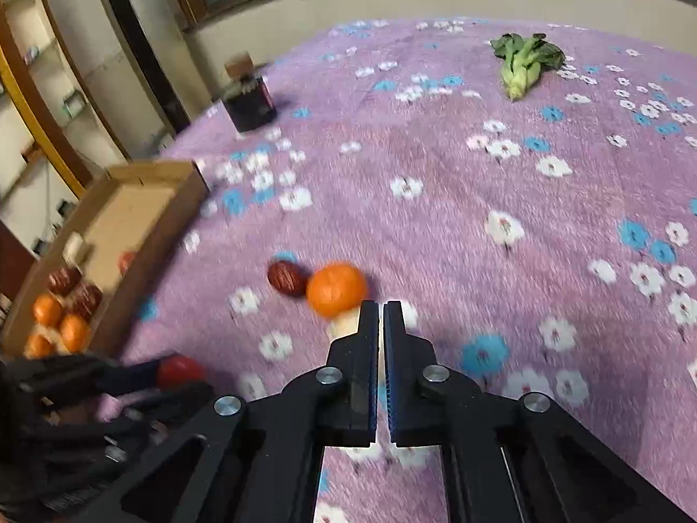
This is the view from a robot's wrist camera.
In distance from the camera, the green vegetable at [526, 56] compared with the orange at [337, 287] is farther.
The horizontal direction the orange at [337, 287] must move in the image to reach the green vegetable is right.
Toward the orange at [337, 287], the green vegetable must move in the image in this vertical direction: down.
